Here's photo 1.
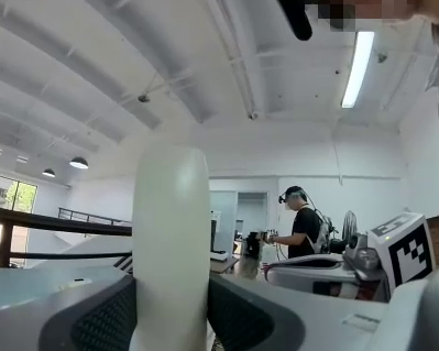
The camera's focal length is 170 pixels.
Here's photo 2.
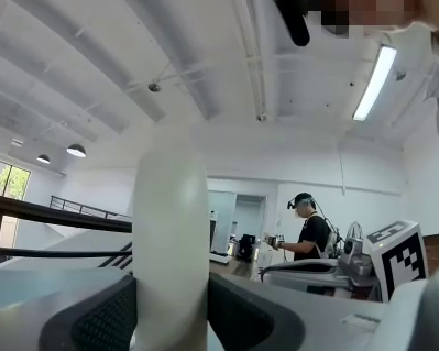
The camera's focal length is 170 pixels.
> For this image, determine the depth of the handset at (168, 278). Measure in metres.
approx. 0.07 m
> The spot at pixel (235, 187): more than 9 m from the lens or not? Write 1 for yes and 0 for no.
0
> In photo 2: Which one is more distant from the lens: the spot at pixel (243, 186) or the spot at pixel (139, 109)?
the spot at pixel (243, 186)
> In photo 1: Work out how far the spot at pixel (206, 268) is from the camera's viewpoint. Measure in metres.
approx. 0.09 m
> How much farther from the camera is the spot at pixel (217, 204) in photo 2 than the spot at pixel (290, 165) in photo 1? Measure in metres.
1.95 m
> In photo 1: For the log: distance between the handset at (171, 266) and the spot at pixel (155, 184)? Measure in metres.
approx. 0.05 m
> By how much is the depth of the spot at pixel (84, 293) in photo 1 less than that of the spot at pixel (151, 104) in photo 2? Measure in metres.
3.68 m
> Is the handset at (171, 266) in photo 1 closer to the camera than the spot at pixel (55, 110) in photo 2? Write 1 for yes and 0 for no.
1
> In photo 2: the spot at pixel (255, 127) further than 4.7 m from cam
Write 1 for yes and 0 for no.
0
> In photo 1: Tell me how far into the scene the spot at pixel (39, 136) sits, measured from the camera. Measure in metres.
approx. 3.37 m
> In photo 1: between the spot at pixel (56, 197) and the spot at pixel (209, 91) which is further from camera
the spot at pixel (56, 197)
